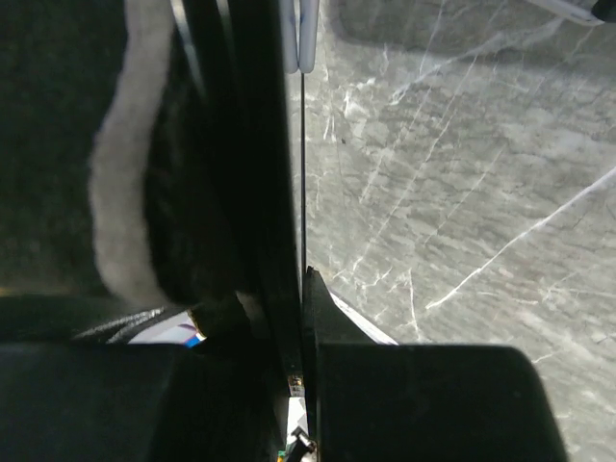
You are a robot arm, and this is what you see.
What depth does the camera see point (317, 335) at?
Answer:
8.1 cm
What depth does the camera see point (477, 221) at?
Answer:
24.3 cm
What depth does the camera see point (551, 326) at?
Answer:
24.9 cm
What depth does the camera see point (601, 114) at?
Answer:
15.6 cm
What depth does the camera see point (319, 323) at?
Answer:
8.8 cm
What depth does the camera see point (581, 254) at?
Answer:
20.1 cm
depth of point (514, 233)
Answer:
22.6 cm
